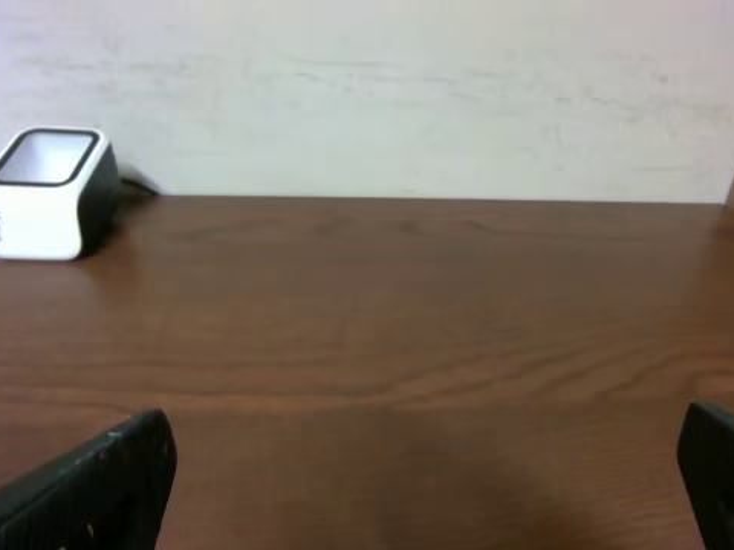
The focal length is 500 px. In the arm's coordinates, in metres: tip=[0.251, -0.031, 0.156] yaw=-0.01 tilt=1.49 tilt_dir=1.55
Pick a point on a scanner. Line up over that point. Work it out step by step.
Scanner: pixel (40, 193)
Where the gripper would land: below the image
Error right in the image ≈ -0.307 m
Error up in the image ≈ 0.317 m
Image right, in the arm's axes = (cos(yaw), sin(yaw)) = (cos(-0.01), sin(-0.01)) = (1.000, -0.010)
Image up, in the arm's axes = (-sin(yaw), cos(yaw)) = (0.010, 1.000)
Move = error right * image right + error up * image up = -0.307 * (1.000, -0.010) + 0.317 * (0.010, 1.000) = (-0.304, 0.320) m
Goal = tip + move = (0.251, -0.031) + (-0.304, 0.320) = (-0.053, 0.289) m
Length of the move = sqrt((-0.304)^2 + 0.320^2) = 0.441 m
Already lined up (within 0.02 m)? 0.441 >= 0.02, so no
